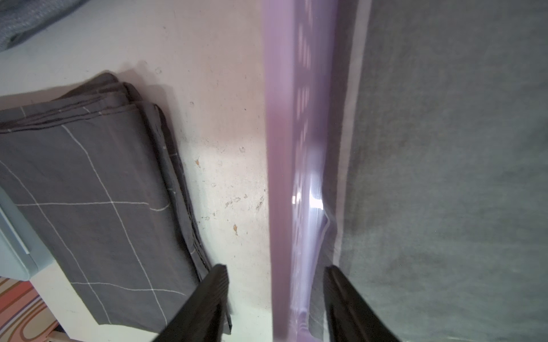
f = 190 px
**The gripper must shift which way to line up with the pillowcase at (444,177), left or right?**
Right

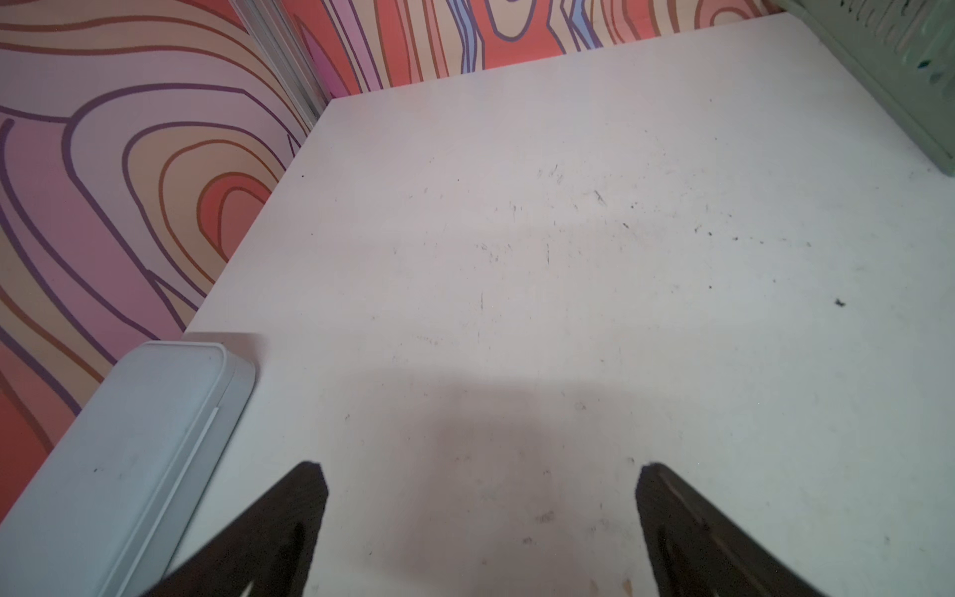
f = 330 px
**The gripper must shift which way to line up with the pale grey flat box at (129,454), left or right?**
Left

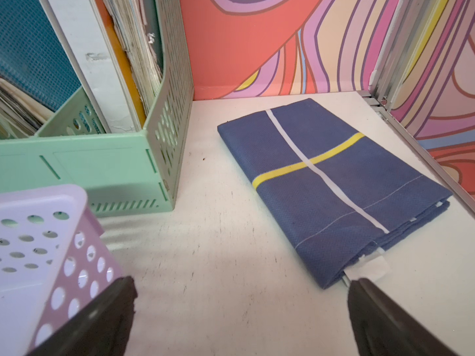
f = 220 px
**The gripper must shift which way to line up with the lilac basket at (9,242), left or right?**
Left

